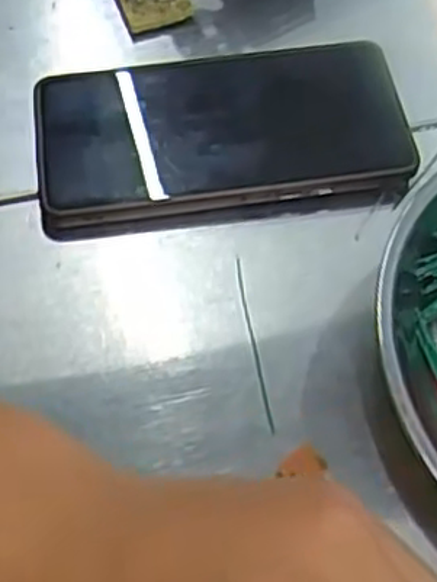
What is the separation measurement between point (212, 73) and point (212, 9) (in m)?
0.169

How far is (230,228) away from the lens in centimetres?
38.1

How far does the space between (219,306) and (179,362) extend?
0.029 meters

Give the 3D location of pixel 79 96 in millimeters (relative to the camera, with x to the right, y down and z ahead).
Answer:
(-64, -90, 390)

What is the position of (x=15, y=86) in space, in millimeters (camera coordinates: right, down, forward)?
(-181, -182, 751)

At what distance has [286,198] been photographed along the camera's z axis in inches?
14.75

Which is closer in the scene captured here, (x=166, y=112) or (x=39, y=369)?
(x=39, y=369)

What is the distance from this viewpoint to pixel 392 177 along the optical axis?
1.244ft

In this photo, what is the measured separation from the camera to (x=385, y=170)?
0.375 m

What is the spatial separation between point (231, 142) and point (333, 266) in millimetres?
70

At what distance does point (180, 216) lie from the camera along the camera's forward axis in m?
0.378

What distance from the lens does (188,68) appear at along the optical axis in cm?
40.1

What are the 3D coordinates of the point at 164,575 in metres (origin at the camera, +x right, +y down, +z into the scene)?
(-0.013, 0.066, 0.215)

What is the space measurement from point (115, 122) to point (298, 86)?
86 millimetres

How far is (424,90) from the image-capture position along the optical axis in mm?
417

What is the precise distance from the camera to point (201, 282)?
0.362 m

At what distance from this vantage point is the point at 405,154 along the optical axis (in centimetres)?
37.5

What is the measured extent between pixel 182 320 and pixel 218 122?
93 millimetres

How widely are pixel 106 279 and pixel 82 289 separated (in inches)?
0.45
